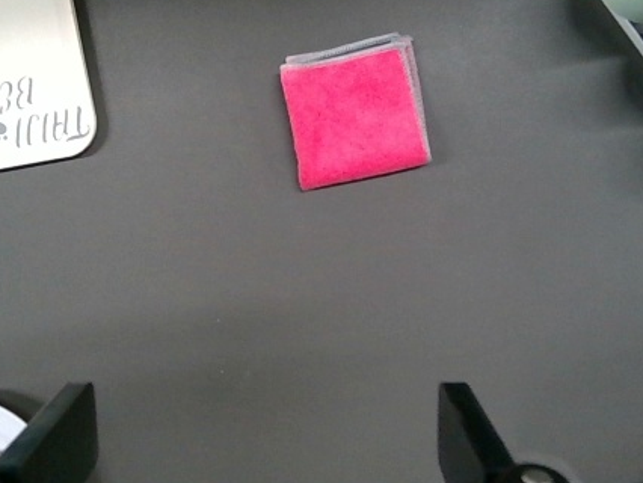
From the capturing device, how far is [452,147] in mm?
534

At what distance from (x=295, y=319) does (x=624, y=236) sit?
1.021 ft

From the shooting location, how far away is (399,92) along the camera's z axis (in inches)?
20.23

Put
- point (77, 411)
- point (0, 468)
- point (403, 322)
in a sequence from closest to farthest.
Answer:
point (0, 468) < point (77, 411) < point (403, 322)

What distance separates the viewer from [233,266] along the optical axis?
56.9cm

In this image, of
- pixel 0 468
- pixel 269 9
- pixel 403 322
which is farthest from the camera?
pixel 403 322

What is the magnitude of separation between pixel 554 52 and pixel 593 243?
0.18m

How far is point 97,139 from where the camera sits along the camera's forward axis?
556 mm

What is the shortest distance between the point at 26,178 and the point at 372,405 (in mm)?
410

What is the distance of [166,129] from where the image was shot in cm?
54.9

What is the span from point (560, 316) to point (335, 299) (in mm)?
208

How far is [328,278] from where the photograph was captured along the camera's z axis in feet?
1.85

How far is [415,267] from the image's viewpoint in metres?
0.56

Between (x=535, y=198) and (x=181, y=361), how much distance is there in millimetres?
374

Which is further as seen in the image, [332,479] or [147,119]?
[332,479]

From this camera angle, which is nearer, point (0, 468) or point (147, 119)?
point (0, 468)

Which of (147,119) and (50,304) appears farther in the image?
(50,304)

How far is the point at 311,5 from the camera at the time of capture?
51.9 cm

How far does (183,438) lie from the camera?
60.6 centimetres

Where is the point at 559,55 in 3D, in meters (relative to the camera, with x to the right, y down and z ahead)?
(0.210, -0.165, 0.513)

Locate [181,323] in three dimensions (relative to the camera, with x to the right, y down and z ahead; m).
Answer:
(-0.139, 0.081, 0.584)

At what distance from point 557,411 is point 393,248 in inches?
8.60

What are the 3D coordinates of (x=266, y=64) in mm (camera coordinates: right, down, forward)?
(-51, -165, 532)
